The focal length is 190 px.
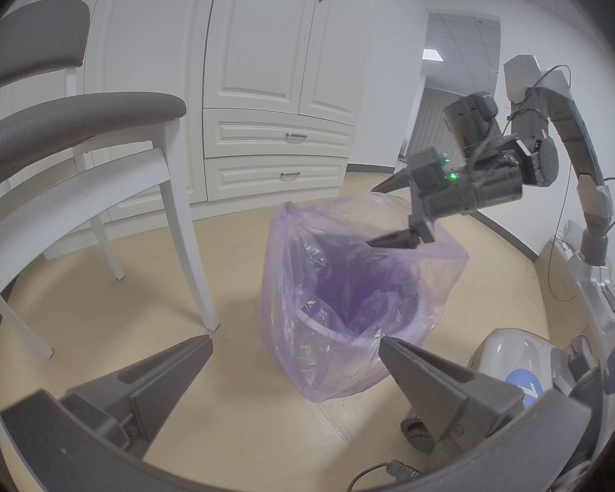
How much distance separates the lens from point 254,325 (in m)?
0.411

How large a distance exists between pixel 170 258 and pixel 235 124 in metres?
0.533

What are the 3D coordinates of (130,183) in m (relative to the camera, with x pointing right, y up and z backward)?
(-0.167, 0.060, -0.125)

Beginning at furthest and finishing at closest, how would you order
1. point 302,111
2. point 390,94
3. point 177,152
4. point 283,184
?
point 390,94, point 283,184, point 302,111, point 177,152

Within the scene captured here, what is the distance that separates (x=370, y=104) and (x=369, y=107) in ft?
0.086

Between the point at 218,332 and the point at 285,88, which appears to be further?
the point at 285,88

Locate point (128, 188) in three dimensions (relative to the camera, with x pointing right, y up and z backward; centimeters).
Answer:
(-16.7, 5.6, -12.3)

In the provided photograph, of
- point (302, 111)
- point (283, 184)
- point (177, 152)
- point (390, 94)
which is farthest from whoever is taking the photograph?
point (390, 94)

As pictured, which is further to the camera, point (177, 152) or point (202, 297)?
point (202, 297)

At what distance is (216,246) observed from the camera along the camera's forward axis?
61.4cm

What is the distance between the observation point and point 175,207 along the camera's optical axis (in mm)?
194

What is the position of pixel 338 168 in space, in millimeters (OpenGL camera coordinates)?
(185, 451, -1031)

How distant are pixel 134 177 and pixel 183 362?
0.177 metres

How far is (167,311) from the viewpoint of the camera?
0.376 metres

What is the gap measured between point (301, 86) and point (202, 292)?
2.768 ft

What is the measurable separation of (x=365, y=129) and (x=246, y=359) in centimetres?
208.9

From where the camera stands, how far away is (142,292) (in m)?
0.393

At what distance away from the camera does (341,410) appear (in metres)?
0.287

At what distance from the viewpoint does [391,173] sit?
7.880 feet

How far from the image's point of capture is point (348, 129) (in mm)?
900

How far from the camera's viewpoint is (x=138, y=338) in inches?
11.66

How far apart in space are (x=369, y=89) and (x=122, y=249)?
217.5 cm

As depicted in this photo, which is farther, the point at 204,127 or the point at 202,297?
the point at 204,127
